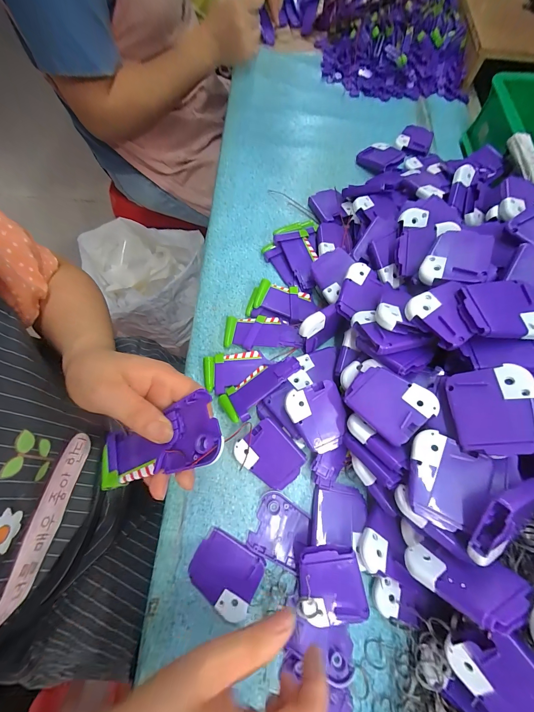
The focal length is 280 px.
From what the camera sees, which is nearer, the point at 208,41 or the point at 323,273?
the point at 323,273

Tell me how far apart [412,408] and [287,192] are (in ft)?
1.14

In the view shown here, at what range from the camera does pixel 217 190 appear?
419mm

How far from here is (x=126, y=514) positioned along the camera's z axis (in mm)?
359

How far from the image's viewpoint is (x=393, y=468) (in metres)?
0.23

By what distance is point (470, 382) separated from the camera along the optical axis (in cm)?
21.5

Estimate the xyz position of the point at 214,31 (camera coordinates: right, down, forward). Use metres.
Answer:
(-0.093, -0.574, 0.500)

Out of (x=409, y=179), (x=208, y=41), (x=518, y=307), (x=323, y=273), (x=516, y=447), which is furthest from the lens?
(x=208, y=41)

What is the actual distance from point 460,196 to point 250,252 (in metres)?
0.26

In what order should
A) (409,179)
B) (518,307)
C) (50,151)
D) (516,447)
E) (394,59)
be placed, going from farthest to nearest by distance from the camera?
1. (50,151)
2. (394,59)
3. (409,179)
4. (518,307)
5. (516,447)

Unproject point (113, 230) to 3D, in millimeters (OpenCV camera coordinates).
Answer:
(-451, -367, 829)

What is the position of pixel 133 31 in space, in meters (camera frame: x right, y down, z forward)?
(-0.230, -0.558, 0.486)

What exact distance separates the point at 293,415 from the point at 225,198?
1.089ft

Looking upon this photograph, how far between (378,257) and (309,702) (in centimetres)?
34.9

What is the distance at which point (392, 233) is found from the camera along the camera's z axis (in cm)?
31.0

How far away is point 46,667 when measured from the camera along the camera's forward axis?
1.024ft

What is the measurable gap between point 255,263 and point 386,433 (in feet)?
0.85

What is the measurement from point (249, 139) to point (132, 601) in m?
0.66

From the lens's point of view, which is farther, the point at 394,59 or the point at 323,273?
the point at 394,59

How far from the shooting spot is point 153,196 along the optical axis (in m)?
0.71

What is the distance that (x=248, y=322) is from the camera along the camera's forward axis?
0.33m

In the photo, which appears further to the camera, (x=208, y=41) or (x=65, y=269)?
(x=208, y=41)

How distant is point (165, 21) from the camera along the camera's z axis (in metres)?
0.51
